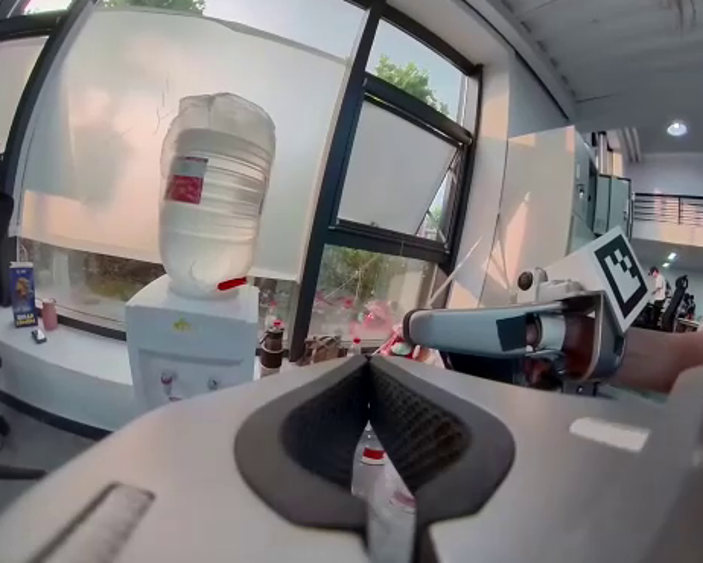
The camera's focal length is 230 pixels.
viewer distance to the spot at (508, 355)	13.0 centimetres
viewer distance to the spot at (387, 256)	141.9 centimetres
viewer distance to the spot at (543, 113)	117.1 centimetres
